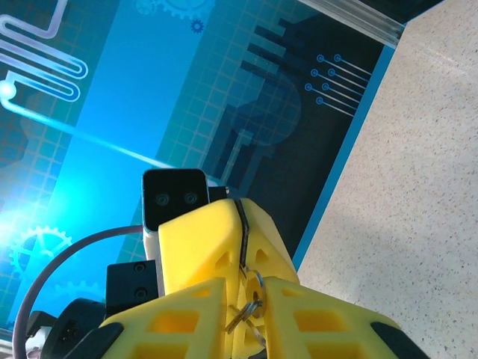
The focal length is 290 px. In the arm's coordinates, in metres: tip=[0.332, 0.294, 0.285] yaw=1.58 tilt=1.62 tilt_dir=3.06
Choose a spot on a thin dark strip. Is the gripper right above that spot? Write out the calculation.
Thin dark strip: pixel (245, 229)
Where the gripper would land: (244, 291)
Gap right in the image ~ 0.015 m
Gap up in the image ~ 0.009 m
Image right, in the arm's axes = (cos(yaw), sin(yaw)) = (cos(1.58), sin(1.58)) = (-0.009, 1.000)
Image up, in the arm's axes = (-sin(yaw), cos(yaw)) = (-1.000, -0.009)
Move = gap right * image right + gap up * image up = 0.015 * (-0.009, 1.000) + 0.009 * (-1.000, -0.009) = (-0.009, 0.015) m
New position = tip + move = (0.332, 0.294) + (-0.009, 0.015) = (0.323, 0.309) m
Distance to move = sqrt((-0.009)**2 + 0.015**2) = 0.017 m
Lined up (within 0.02 m)? 0.017 < 0.02, so yes
